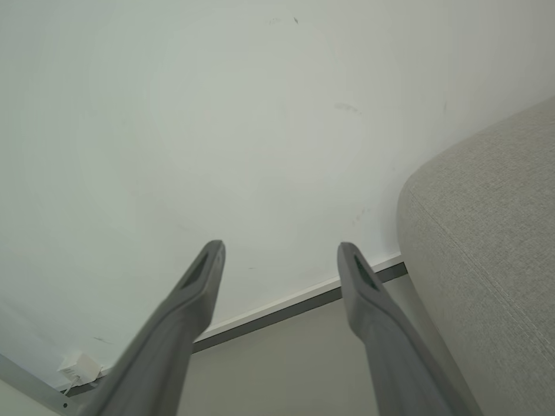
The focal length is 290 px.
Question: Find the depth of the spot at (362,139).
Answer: 55.9 cm

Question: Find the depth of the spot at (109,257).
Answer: 70.2 cm

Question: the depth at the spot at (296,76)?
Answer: 51.4 cm

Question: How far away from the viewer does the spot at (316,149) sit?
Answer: 57.0 cm

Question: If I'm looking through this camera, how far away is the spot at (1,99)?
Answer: 54.2 cm

